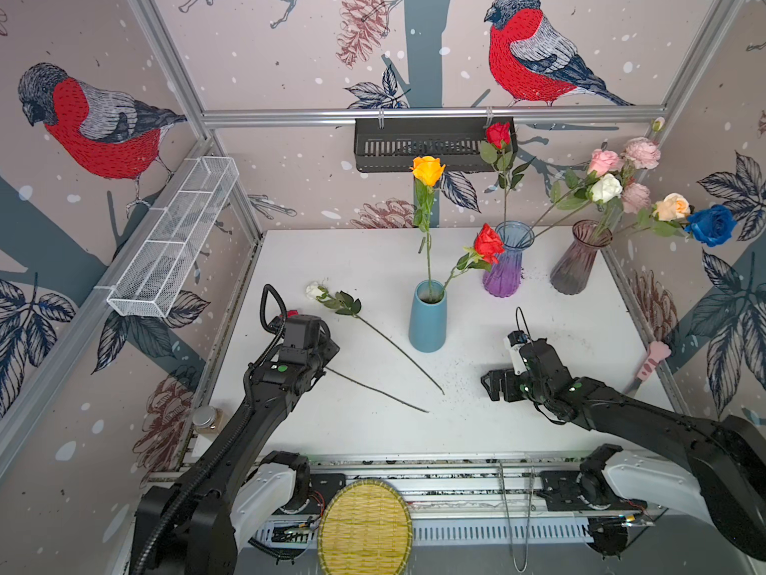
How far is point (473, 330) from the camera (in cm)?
99.1
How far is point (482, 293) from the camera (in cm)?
109.2
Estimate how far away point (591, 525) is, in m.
0.712
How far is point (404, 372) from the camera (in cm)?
92.3
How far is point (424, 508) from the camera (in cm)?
73.1
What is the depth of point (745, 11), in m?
0.759
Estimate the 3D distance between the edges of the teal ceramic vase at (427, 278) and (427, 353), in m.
0.227
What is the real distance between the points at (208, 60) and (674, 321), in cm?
133.0
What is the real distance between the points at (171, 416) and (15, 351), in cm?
39.4
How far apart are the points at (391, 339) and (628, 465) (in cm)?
57.8
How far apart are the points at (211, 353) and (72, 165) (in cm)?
56.8
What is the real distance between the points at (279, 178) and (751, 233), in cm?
117.5
